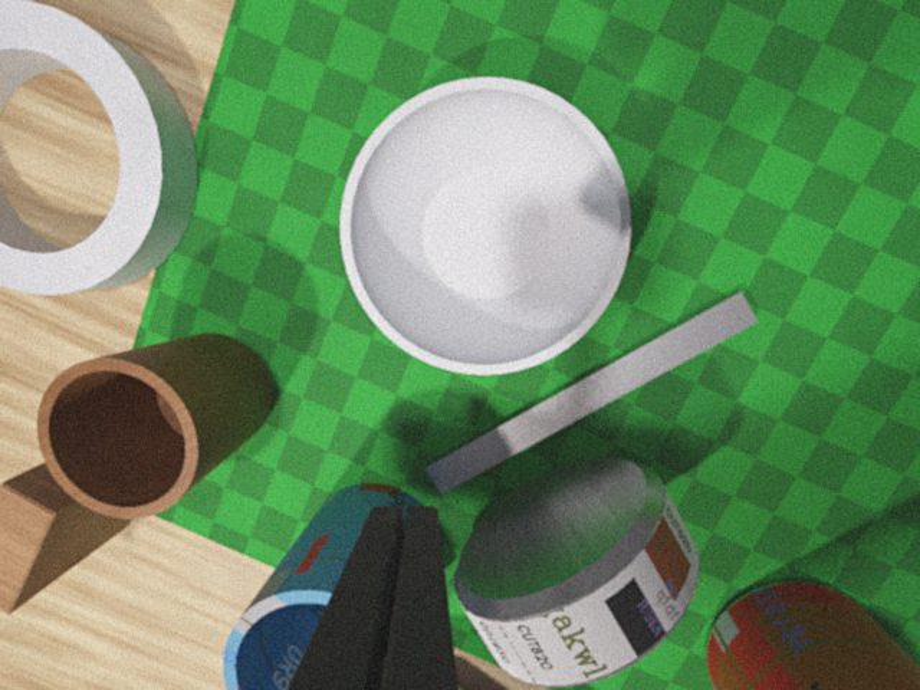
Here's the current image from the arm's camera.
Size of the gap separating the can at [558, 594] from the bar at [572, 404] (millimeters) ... 14
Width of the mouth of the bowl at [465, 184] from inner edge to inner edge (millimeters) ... 97
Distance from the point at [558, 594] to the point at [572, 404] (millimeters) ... 86
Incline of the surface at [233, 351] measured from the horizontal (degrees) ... 88
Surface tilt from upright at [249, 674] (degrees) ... 0
